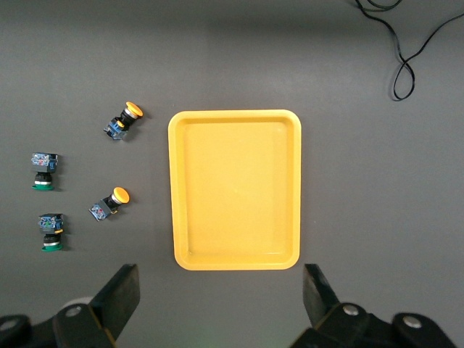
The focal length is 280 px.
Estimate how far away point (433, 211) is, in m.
0.603
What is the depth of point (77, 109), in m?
0.587
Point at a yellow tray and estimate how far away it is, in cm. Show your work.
Pixel: (235, 159)
Edges: (234, 111), (235, 269)
Size in the image = √((235 - 234)² + (269 - 111)²) = 158 px
Actual size ≈ 33.2 cm
Distance = focal length × actual size / size in the image = 280 × 33.2 / 158 = 58.8 cm
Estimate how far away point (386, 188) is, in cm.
59.8
